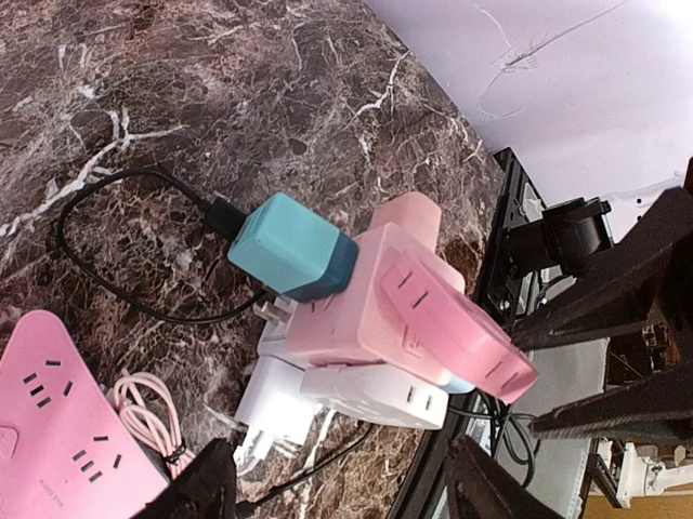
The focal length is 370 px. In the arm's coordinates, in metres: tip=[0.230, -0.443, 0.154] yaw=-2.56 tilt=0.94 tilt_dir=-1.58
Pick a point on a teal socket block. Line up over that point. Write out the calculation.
Teal socket block: pixel (287, 248)
Going straight down, the gripper lands at: (202, 411)
Offset right in the picture ≈ 0.003 m
Offset up in the picture ≈ 0.074 m
Picture right, in the arm's axes = (cos(yaw), sin(yaw)) = (cos(-2.56), sin(-2.56)) = (-0.836, -0.549)
Picture up, in the arm's axes = (-sin(yaw), cos(yaw)) = (0.549, -0.836)
Move = offset right × picture right + offset up × picture up = 0.003 × (-0.836, -0.549) + 0.074 × (0.549, -0.836) = (0.038, -0.064) m
Goal = tip + move = (0.230, -0.443) + (0.038, -0.064) = (0.268, -0.507) m
Distance to move = √(0.038² + (-0.064)²) = 0.074 m
Lined up to begin with (within 0.02 m)? 0.074 ≥ 0.02, so no
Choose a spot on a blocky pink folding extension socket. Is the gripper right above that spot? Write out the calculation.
Blocky pink folding extension socket: pixel (73, 464)
Going straight down, the gripper lands at: (202, 411)
Offset right in the picture ≈ -0.076 m
Offset up in the picture ≈ -0.026 m
Picture right, in the arm's axes = (cos(yaw), sin(yaw)) = (cos(-2.56), sin(-2.56)) = (-0.836, -0.549)
Picture up, in the arm's axes = (-sin(yaw), cos(yaw)) = (0.549, -0.836)
Move = offset right × picture right + offset up × picture up = -0.076 × (-0.836, -0.549) + (-0.026) × (0.549, -0.836) = (0.049, 0.063) m
Goal = tip + move = (0.230, -0.443) + (0.049, 0.063) = (0.279, -0.380) m
Distance to move = √(0.049² + 0.063²) = 0.080 m
Lined up (within 0.02 m)? 0.080 ≥ 0.02, so no
